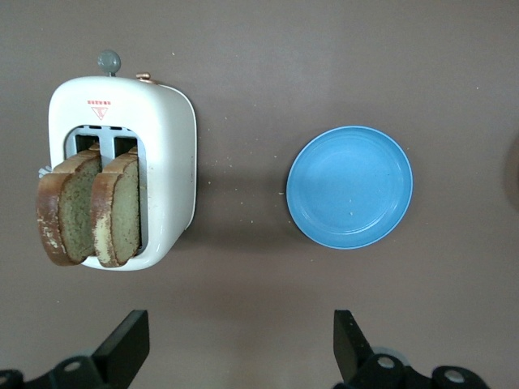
The blue plate at (350,184) lands on which side, left or right, if the image is flipped side-to-side? Left
Suppose a sheet of paper hides the photo's right half. Would most of the white toaster be hidden? No
To tow the white toaster closer to the centre of the photo, which side of it should the rope be tied to, left or right? Right
